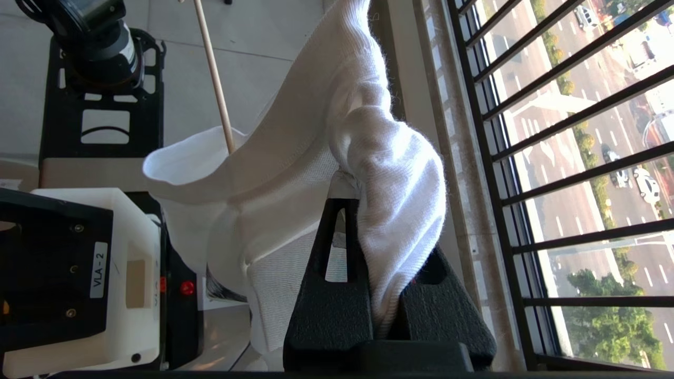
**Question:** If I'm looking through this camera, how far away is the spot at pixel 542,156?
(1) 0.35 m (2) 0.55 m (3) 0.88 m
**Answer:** (3)

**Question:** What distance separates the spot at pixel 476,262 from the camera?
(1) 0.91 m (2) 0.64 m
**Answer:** (1)

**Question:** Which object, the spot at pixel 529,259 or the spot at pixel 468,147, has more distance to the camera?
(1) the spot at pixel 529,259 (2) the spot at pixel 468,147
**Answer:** (2)

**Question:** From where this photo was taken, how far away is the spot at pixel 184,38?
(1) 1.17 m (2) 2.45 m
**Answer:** (1)

